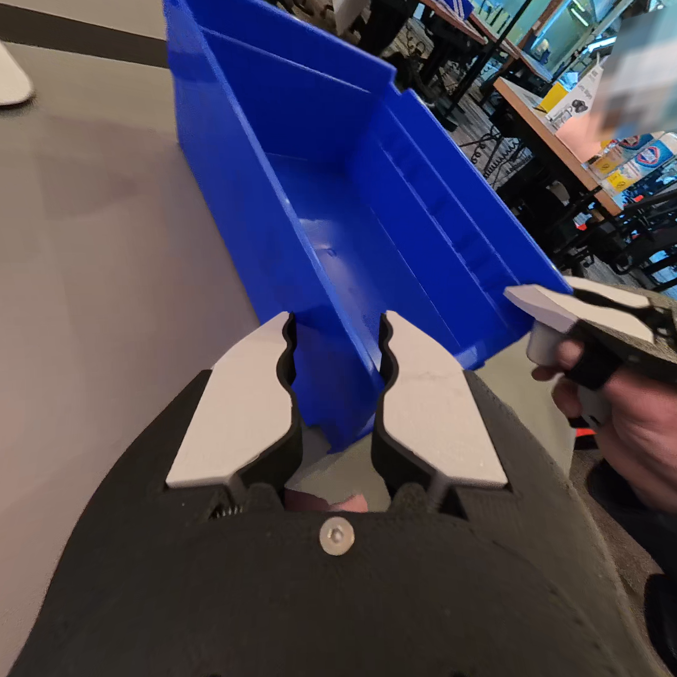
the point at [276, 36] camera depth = 0.21 m
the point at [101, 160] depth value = 0.20 m
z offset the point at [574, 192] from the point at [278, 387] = 1.21 m
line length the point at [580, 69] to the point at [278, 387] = 6.32 m
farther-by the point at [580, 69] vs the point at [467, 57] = 0.87 m
